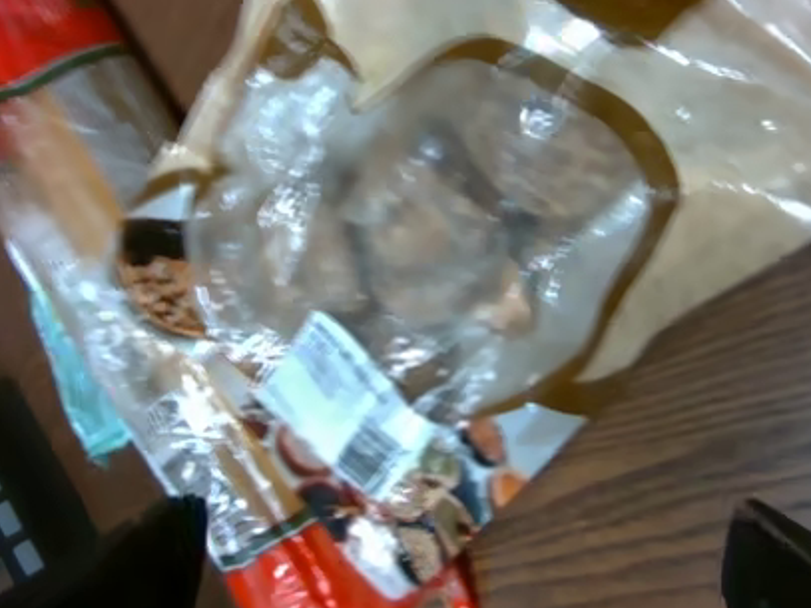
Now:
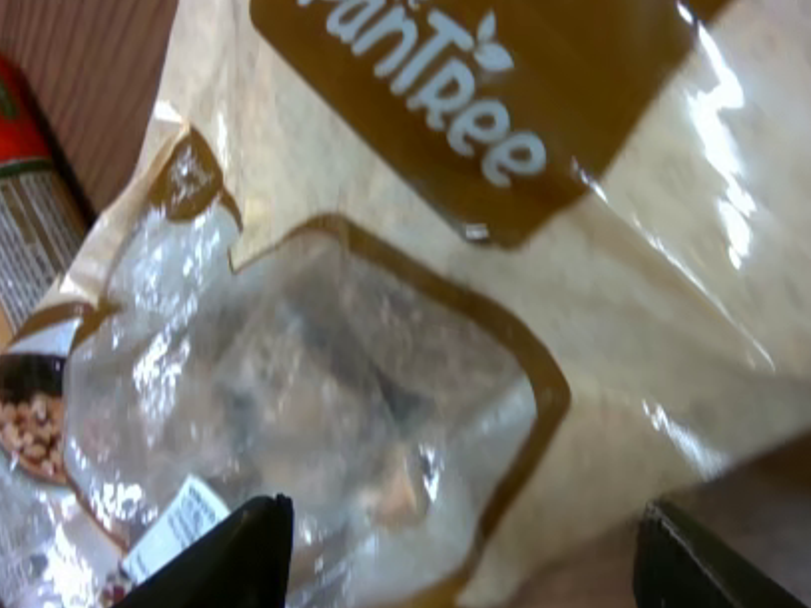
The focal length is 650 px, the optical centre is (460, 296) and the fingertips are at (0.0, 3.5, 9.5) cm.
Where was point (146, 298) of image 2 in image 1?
[262, 153]
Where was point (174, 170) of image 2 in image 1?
[279, 30]
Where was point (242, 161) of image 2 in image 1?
[361, 6]
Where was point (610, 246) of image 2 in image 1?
[735, 36]
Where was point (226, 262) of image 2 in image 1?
[344, 107]
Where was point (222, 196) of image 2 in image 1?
[330, 49]
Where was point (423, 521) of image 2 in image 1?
[534, 328]
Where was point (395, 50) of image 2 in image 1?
out of view
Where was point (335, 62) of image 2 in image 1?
out of view
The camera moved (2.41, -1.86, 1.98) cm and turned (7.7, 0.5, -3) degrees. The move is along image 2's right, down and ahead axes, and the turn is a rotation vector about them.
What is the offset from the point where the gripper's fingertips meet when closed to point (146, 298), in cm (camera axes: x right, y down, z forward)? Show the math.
Match in image 1: (262, 153)
Lens distortion: small
Corrected for the turn = (262, 153) rotated by (-7.7, -0.5, 3) degrees = (265, 232)
Parallax in x = 265 - 146 = 119 px
Pixels from centre = 265 - 460 = -195 px
Depth = (focal length * move right - pixels from centre * move ahead) / parallax = (650 * 2.41 - (-195) * 1.98) / 119 = (1566.5 - (-386.1)) / 119 = 1952.6 / 119 = 16.4 cm
Right of the camera = (x - centre x) * depth / focal length = (146 - 460) * 16.4 / 650 = -7.9 cm
Down from the camera = (y - centre y) * depth / focal length = (298 - 296) * 16.4 / 650 = 0.1 cm
From the fingertips = (right, down, depth) - fingertips = (-7.9, 0.1, 16.4) - (0.0, 3.5, 9.5) = (-7.9, -3.4, 6.9) cm
Between the fingers? no
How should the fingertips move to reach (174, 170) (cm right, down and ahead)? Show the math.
Match in image 1: (279, 30)
Lens distortion: small
Corrected for the turn = (279, 30) rotated by (-7.7, -0.5, 3) degrees = (292, 118)
Parallax in x = 292 - 174 = 118 px
Pixels from centre = 292 - 460 = -168 px
Depth = (focal length * move right - pixels from centre * move ahead) / parallax = (650 * 2.41 - (-168) * 1.98) / 118 = (1566.5 - (-332.64)) / 118 = 1899.14 / 118 = 16.1 cm
Right of the camera = (x - centre x) * depth / focal length = (174 - 460) * 16.1 / 650 = -7.1 cm
Down from the camera = (y - centre y) * depth / focal length = (170 - 296) * 16.1 / 650 = -3.1 cm
From the fingertips = (right, down, depth) - fingertips = (-7.1, -3.1, 16.1) - (0.0, 3.5, 9.5) = (-7.1, -6.6, 6.6) cm
Between the fingers? no
